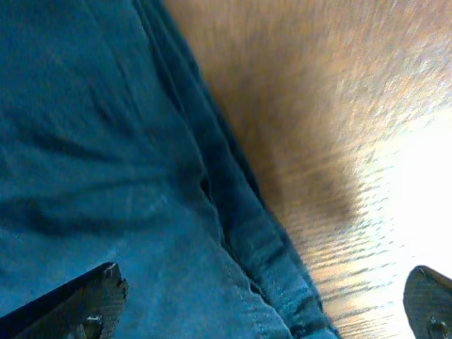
Centering the claw on the navy garment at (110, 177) means moving it 61 millimeters left and 18 millimeters up.
The approach-axis offset between the TCP and the navy garment is 36 millimeters.
